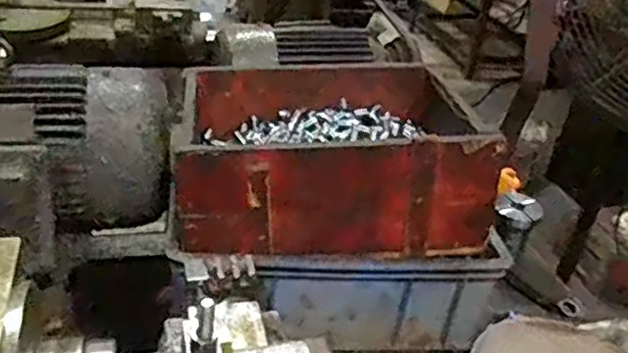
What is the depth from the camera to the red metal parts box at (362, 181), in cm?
79.2
